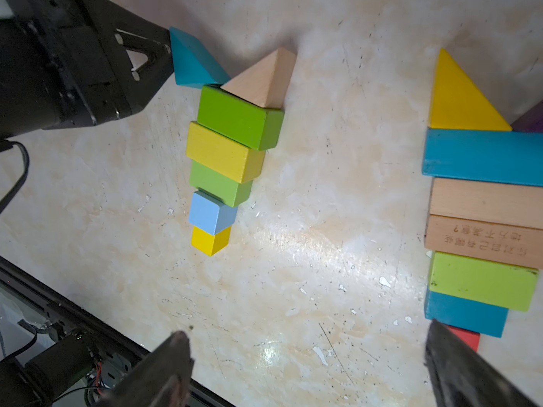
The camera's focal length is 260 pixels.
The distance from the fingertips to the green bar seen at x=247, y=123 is 0.153 metres.
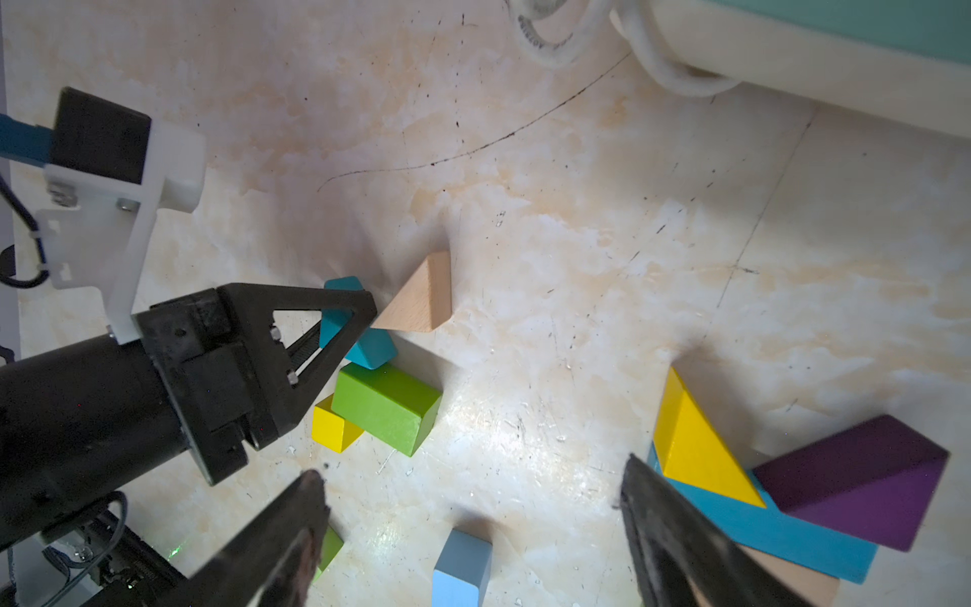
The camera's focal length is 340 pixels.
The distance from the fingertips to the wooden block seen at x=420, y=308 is 0.106 metres.
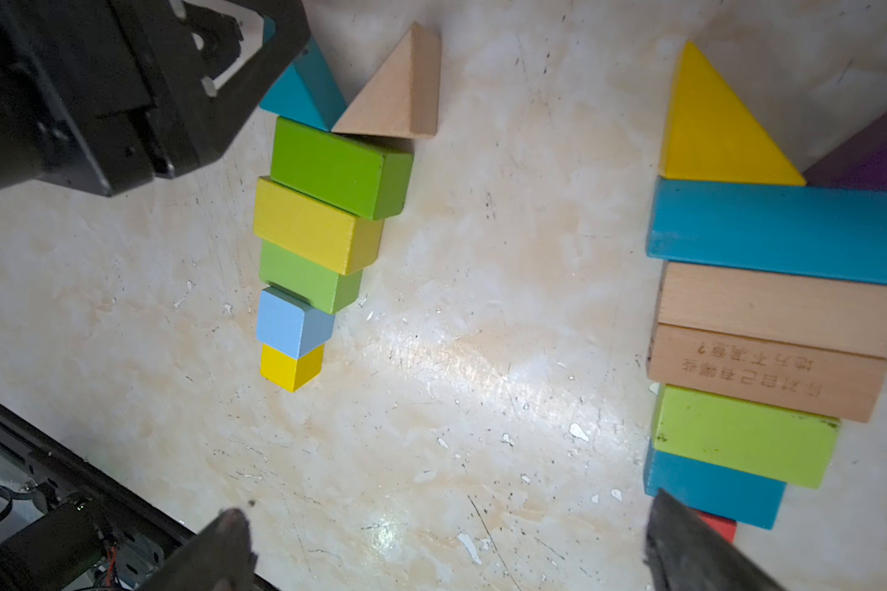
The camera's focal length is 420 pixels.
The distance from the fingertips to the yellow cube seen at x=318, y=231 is 0.150 metres.
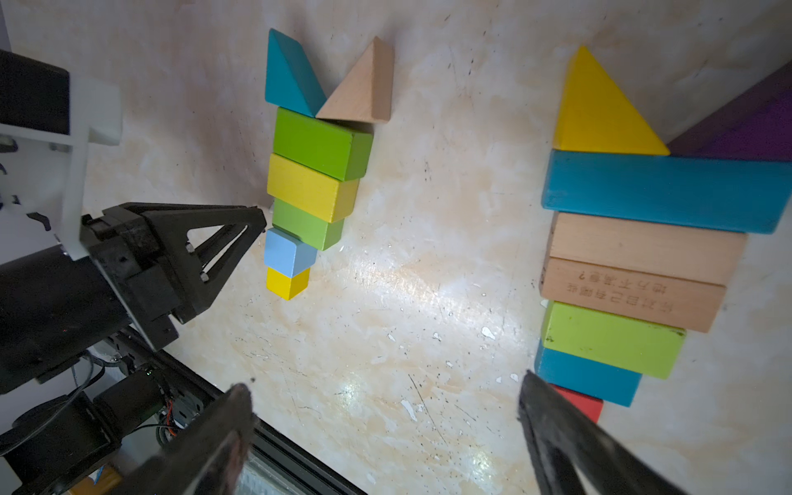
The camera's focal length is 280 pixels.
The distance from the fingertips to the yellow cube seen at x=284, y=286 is 0.158 metres.
